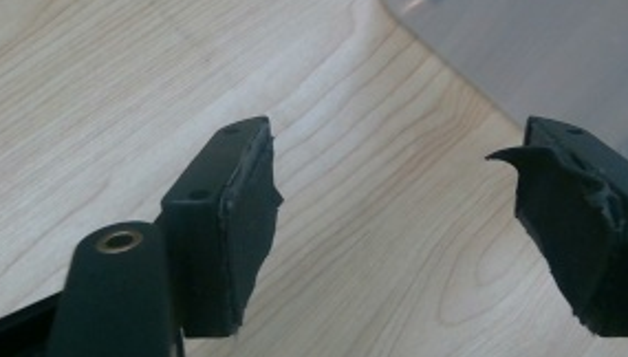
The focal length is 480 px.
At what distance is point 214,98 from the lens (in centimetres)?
21.1

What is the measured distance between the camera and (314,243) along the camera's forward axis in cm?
19.0

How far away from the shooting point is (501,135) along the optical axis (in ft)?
0.67

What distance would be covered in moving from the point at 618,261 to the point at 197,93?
0.18 meters

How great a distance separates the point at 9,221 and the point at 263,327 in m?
0.10

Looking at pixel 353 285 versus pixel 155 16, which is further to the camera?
pixel 155 16

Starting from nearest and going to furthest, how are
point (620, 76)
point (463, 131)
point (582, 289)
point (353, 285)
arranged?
1. point (582, 289)
2. point (620, 76)
3. point (353, 285)
4. point (463, 131)

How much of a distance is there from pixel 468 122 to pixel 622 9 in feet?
0.28

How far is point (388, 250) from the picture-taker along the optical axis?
0.619 feet

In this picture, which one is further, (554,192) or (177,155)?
(177,155)

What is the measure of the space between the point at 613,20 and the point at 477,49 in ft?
0.21

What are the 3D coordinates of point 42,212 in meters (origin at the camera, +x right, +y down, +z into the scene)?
(-0.104, 0.013, 0.195)

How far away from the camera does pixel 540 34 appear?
6.35 inches

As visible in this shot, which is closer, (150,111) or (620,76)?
(620,76)

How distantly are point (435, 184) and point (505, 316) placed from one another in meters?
0.06

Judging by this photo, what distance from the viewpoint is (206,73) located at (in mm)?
215

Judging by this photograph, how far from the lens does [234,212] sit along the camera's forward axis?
0.08 meters

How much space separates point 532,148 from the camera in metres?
0.10

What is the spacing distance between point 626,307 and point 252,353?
13.2 centimetres

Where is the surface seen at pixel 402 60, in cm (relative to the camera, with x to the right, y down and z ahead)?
(4.1, -5.5, 21.7)

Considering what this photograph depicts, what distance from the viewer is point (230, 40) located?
22.1cm

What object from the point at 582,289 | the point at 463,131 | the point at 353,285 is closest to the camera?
the point at 582,289

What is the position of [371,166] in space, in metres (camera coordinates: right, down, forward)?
(0.025, -0.005, 0.200)
